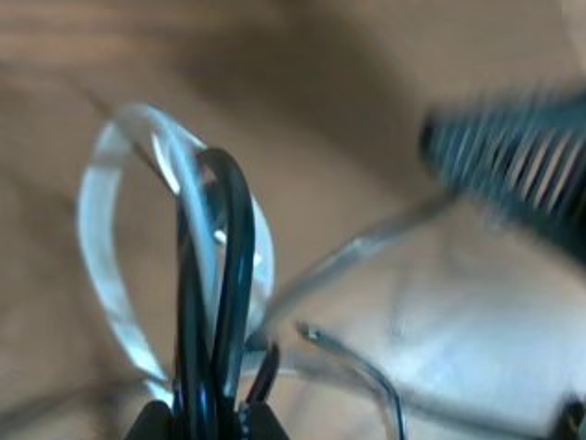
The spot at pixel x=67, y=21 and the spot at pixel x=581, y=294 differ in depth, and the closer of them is the spot at pixel x=67, y=21.
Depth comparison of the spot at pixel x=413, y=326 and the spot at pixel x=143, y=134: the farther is the spot at pixel x=413, y=326.
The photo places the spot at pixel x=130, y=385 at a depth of 25.4 cm.
